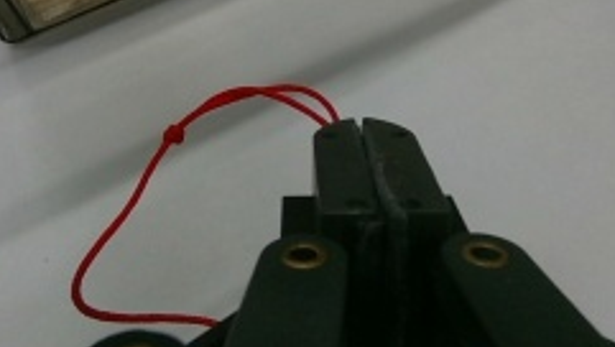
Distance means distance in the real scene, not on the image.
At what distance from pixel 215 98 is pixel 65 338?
9.2 cm

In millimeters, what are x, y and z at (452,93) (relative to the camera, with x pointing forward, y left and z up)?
(203, -54, 30)

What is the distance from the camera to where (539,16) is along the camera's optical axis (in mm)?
220

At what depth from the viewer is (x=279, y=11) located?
8.79 inches

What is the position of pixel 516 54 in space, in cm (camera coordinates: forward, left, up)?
(21.1, -8.1, 4.6)

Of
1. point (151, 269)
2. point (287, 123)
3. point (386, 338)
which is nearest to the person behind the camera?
point (386, 338)

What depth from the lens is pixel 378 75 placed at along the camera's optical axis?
0.680ft

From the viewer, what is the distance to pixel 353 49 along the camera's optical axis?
21.3cm

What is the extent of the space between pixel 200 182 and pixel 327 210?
113 millimetres

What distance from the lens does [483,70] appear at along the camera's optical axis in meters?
0.21

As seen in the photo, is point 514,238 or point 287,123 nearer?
point 514,238

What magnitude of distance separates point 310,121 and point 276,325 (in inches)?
5.55

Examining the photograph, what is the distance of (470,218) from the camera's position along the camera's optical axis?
18.0 centimetres

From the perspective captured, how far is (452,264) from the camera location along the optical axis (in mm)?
70

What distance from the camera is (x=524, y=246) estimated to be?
176mm

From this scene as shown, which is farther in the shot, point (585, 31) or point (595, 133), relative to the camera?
point (585, 31)

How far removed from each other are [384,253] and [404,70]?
0.14 m
